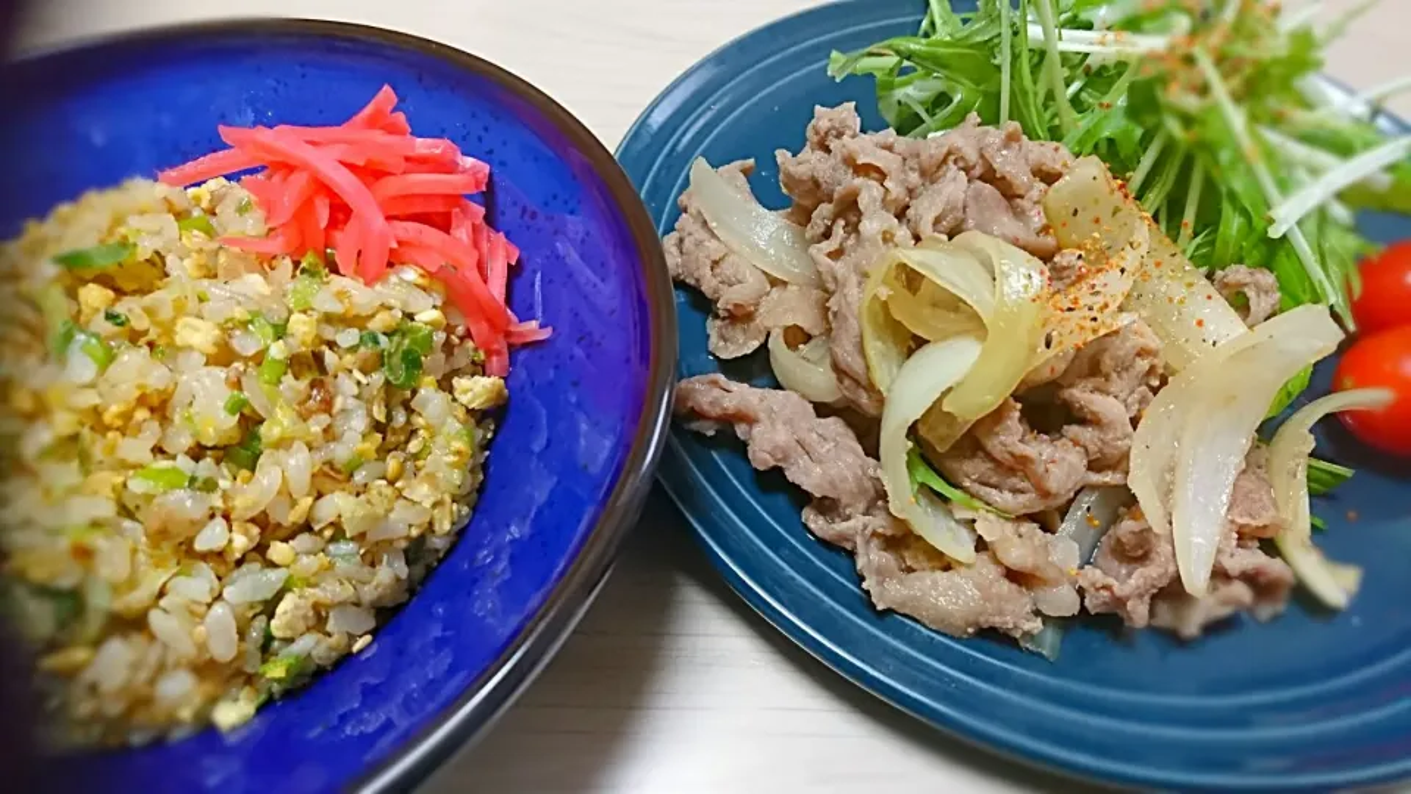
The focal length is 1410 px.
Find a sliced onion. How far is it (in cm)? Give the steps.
Position in the image: (1216, 433)
Edges: (1157, 530), (1301, 306)
Apparent span = √((1301 - 1157)² + (530 - 306)²) = 266 px
Real span ≈ 5.2 cm
Depth = focal length · real span / apparent span = 1410 · 5.2 / 266 = 27.6 cm
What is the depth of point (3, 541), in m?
0.18
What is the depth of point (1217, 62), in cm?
20.9
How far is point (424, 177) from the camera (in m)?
0.29
